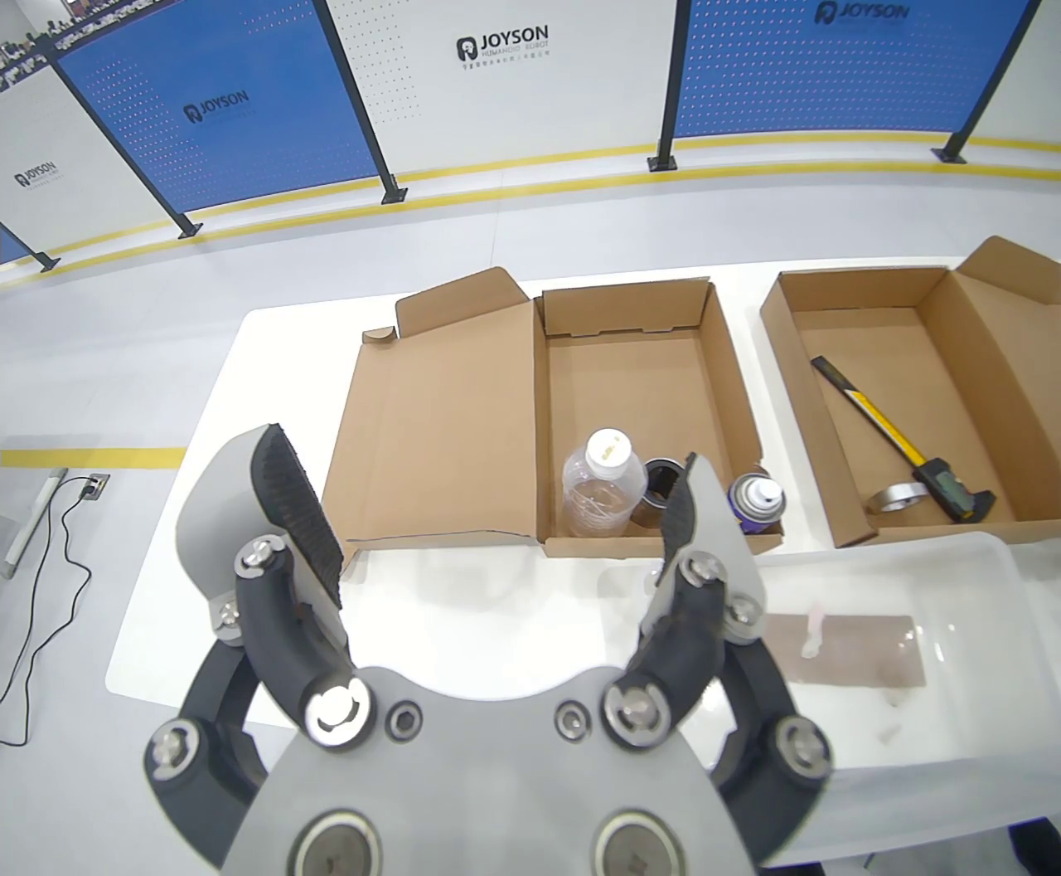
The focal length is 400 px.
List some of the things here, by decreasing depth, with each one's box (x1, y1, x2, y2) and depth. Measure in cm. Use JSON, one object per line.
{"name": "cardboard box", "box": [323, 268, 761, 557], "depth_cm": 46.5}
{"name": "silver tape roll", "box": [866, 482, 928, 513], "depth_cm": 35.6}
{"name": "purple spray can", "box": [728, 472, 786, 534], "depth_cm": 31.5}
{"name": "clear plastic bottle", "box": [562, 428, 647, 537], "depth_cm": 28.9}

